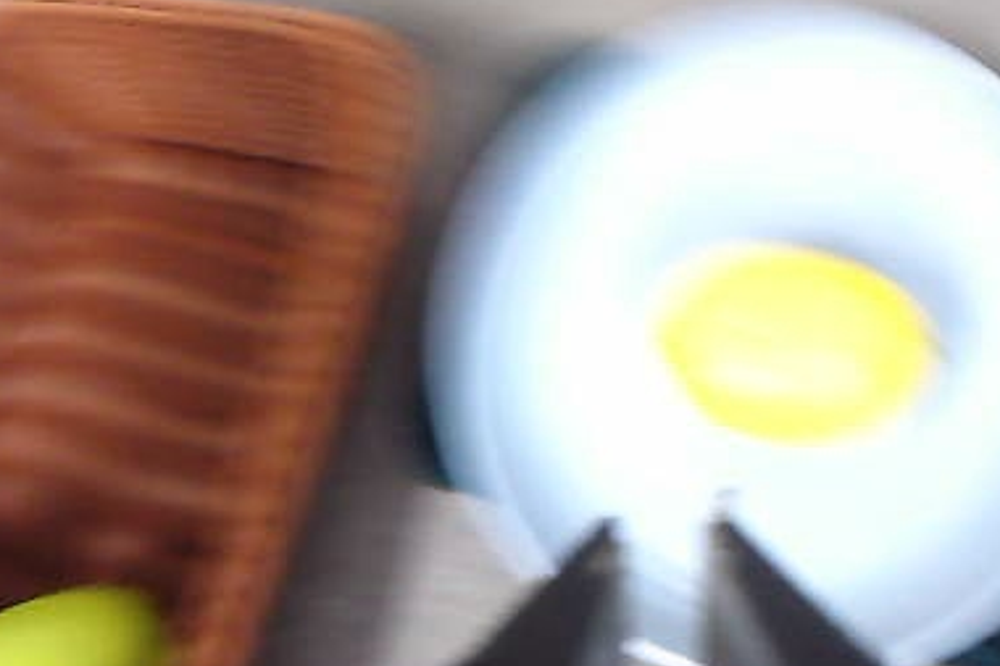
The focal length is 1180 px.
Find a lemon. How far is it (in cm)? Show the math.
Pixel: (796, 340)
Edges: (659, 347), (938, 347)
Apparent span = 938 - 659 = 279 px
Real span: about 7.6 cm
Distance = focal length * real span / apparent span = 1180 * 7.6 / 279 = 32.1 cm
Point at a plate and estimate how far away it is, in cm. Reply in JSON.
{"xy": [569, 214], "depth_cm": 38.4}
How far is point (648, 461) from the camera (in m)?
0.37
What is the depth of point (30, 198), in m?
0.44
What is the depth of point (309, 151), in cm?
42.8
